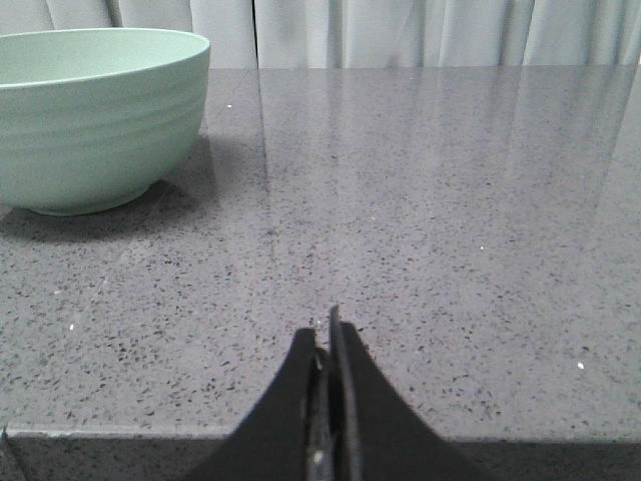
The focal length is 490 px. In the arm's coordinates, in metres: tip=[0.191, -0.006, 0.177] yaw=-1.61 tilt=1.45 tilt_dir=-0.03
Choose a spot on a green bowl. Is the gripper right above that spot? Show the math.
Green bowl: pixel (91, 119)
Going straight down, the gripper lands: below the image
Gap right in the image ≈ -0.122 m
Gap up in the image ≈ 0.167 m
Image right, in the arm's axes = (cos(yaw), sin(yaw)) = (cos(-1.61), sin(-1.61)) = (-0.039, -0.999)
Image up, in the arm's axes = (-sin(yaw), cos(yaw)) = (0.999, -0.039)
Move = gap right × image right + gap up × image up = -0.122 × (-0.039, -0.999) + 0.167 × (0.999, -0.039) = (0.172, 0.115) m
Goal = tip + move = (0.191, -0.006) + (0.172, 0.115) = (0.363, 0.109) m
Length of the move = √(0.172² + 0.115²) = 0.207 m
Lined up (within 0.02 m)? 0.207 ≥ 0.02, so no
